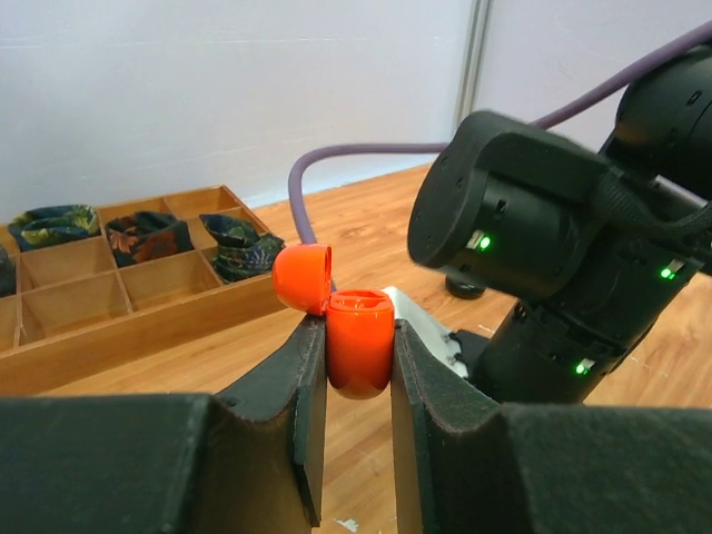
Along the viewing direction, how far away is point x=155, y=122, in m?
0.576 meters.
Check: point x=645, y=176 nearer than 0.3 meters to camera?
Yes.
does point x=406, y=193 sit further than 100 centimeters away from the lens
No.
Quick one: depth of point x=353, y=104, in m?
0.765 meters.
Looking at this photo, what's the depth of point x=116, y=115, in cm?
54.2 centimeters.
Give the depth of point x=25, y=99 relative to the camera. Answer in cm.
48.0 centimeters.
